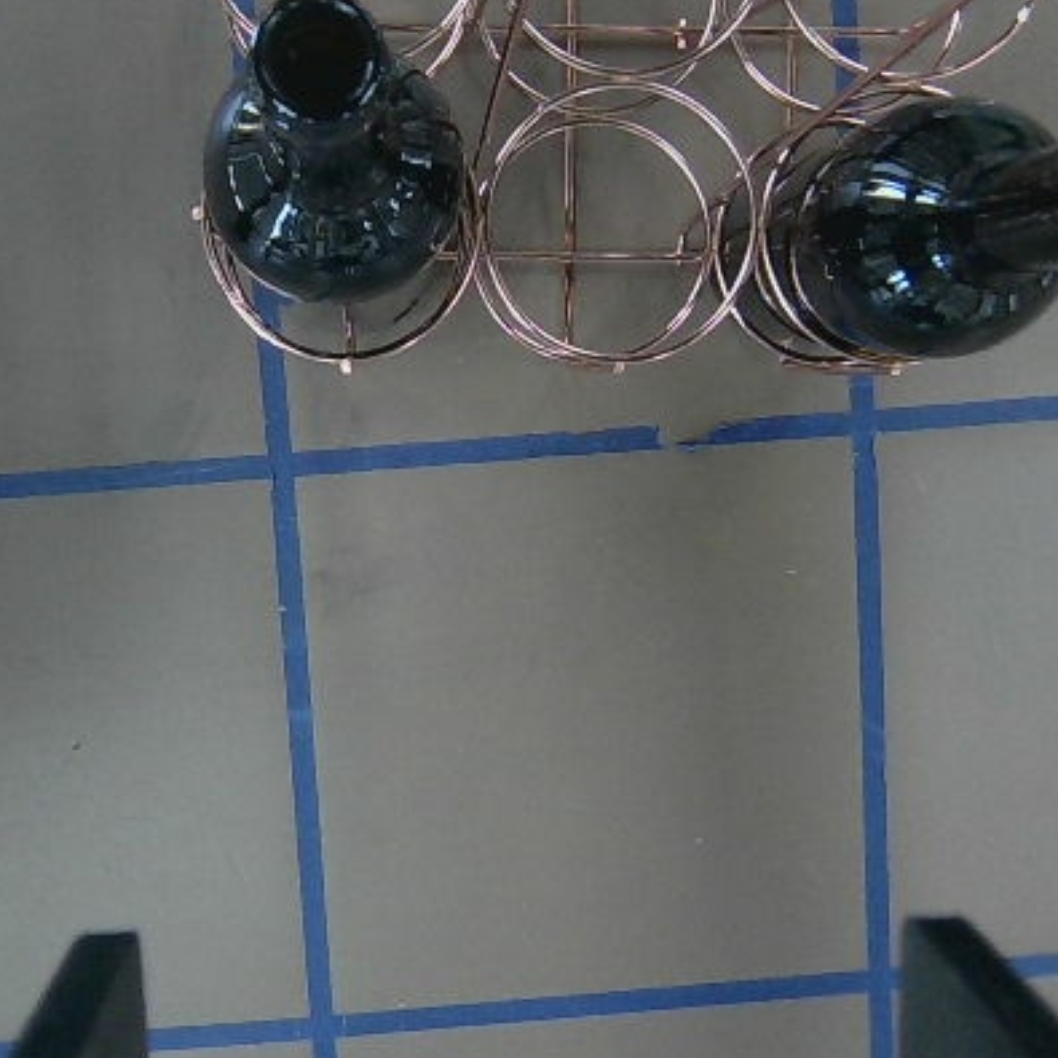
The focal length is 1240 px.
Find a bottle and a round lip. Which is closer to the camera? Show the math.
Bottle: at (336, 145), depth ≈ 26.4 cm
Round lip: at (328, 12), depth ≈ 23.9 cm
Compare the depths: 23.9 < 26.4
Closer to the camera: round lip
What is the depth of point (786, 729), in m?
0.52
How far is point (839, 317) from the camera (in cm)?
36.1
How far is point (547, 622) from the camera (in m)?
0.51
